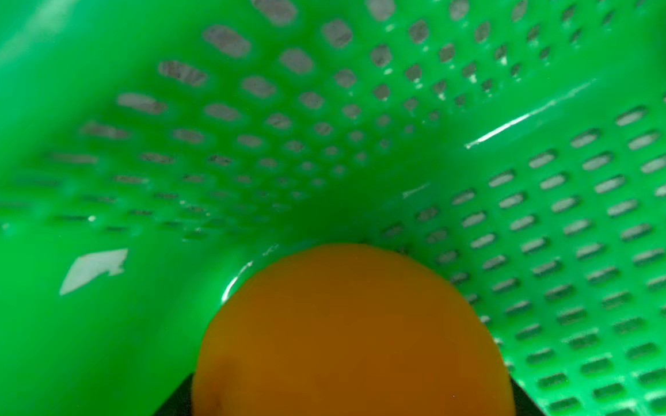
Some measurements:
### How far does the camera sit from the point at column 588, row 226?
Estimated at 10.6 cm.

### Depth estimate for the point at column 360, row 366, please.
7.1 cm or so.

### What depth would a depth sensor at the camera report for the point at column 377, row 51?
That's 6.2 cm.

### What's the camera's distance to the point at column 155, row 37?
4.8 cm from the camera.

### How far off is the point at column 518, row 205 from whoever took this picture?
Roughly 11.0 cm from the viewpoint.

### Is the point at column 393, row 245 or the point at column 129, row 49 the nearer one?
It's the point at column 129, row 49.

